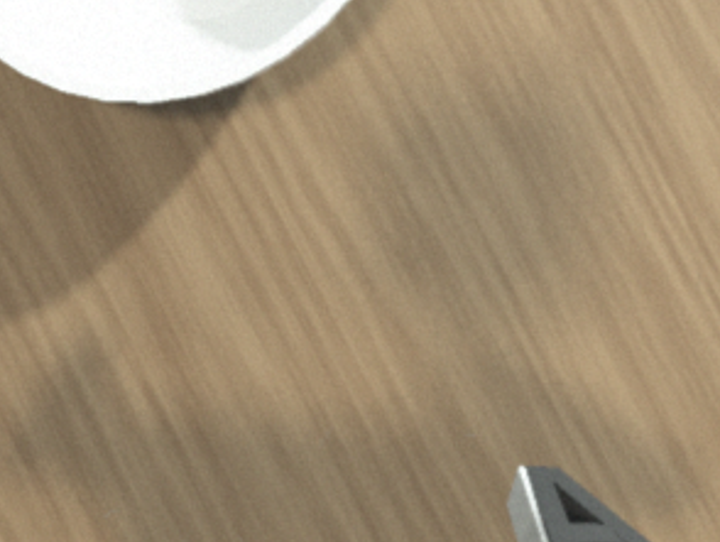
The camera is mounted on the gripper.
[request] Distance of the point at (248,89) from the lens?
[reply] 23.2 cm.
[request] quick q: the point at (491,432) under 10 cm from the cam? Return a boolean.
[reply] false
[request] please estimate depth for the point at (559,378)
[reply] Depth: 22.8 cm.
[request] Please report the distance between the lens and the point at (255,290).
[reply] It's about 23.2 cm away.
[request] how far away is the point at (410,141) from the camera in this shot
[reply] The depth is 22.9 cm.
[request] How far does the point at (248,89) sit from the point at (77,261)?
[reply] Best guess: 6.4 cm.
